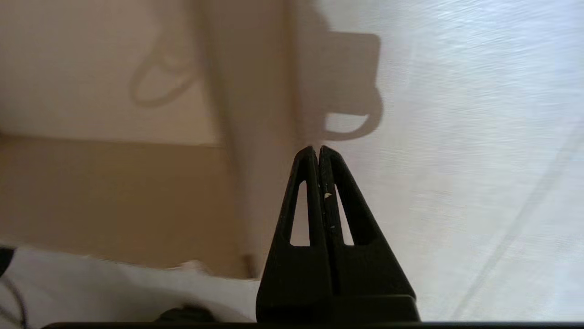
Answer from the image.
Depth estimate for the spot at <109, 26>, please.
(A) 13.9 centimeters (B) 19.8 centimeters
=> B
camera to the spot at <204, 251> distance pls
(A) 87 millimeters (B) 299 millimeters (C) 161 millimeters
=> C
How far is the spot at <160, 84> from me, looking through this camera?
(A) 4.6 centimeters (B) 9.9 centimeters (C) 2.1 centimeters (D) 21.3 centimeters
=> D
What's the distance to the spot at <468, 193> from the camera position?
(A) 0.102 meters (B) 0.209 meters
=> B
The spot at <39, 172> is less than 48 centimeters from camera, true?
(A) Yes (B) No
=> A
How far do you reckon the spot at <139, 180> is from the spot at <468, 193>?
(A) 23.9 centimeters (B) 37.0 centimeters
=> A
